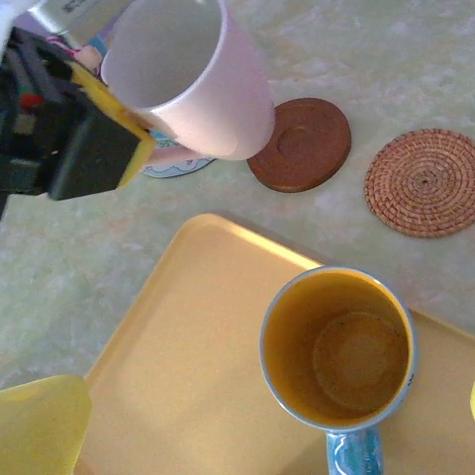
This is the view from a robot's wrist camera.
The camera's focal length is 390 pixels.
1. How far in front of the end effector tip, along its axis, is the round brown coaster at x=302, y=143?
Around 33.0 cm
